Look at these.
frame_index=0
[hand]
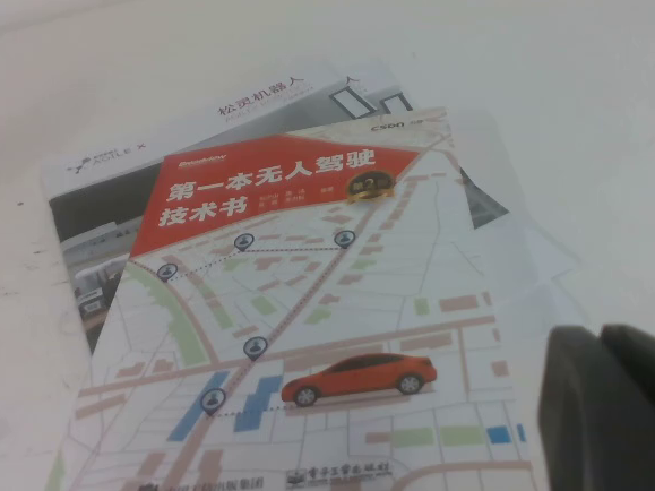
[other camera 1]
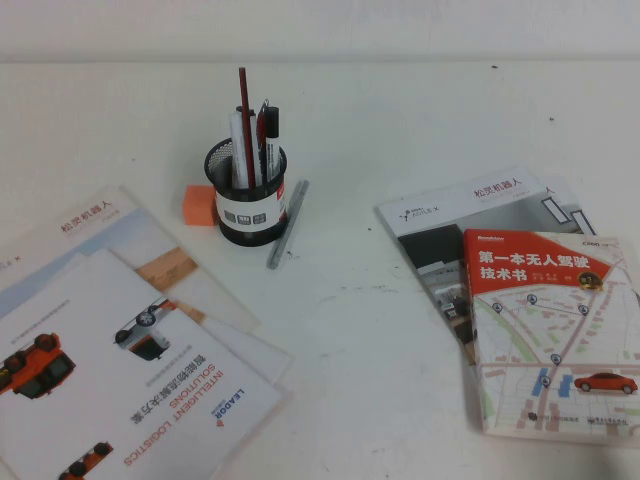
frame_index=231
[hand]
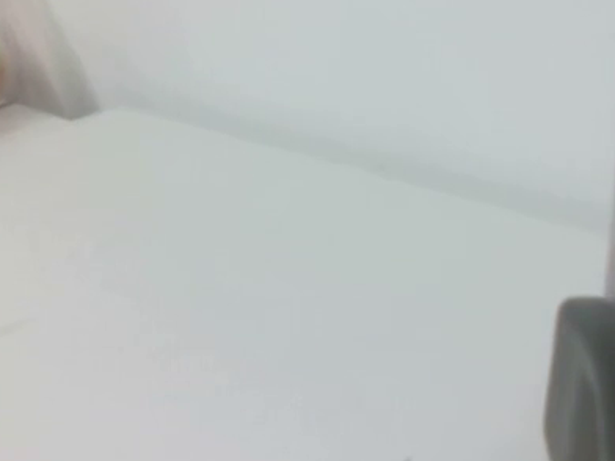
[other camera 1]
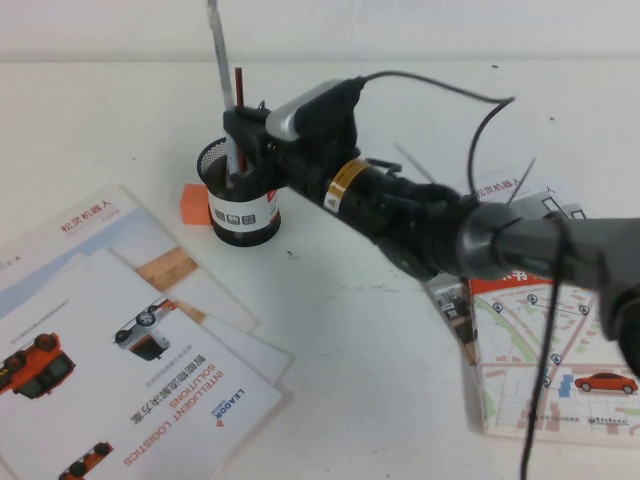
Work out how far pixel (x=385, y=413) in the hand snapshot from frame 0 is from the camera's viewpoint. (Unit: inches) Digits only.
9.8
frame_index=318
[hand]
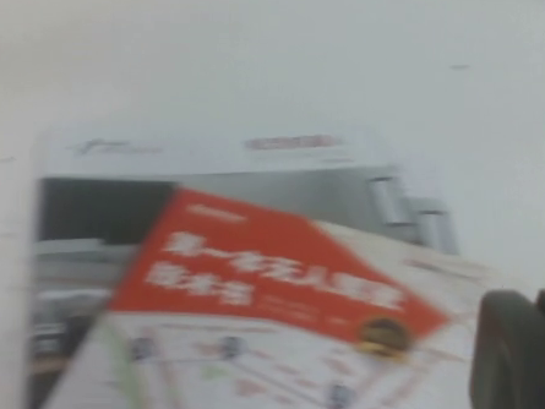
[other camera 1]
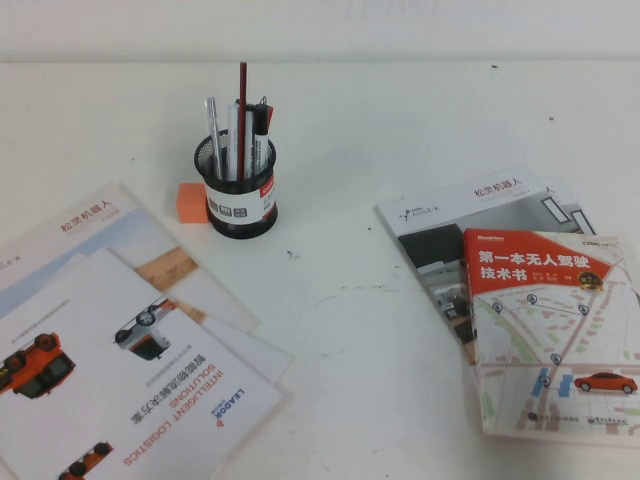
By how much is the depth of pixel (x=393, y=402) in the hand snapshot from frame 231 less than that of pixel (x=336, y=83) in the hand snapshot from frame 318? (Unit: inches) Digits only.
7.6
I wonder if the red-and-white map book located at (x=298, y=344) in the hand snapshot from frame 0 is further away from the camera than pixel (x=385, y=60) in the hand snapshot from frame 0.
No
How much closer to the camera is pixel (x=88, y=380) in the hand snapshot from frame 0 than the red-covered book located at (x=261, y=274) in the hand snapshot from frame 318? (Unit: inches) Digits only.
2.8
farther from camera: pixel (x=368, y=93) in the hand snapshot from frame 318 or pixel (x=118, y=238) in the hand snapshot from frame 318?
pixel (x=368, y=93) in the hand snapshot from frame 318
